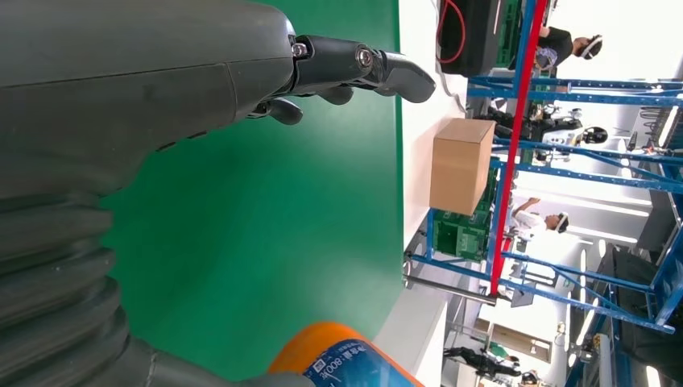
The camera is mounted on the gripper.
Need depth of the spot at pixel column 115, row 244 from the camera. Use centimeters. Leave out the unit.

23.0

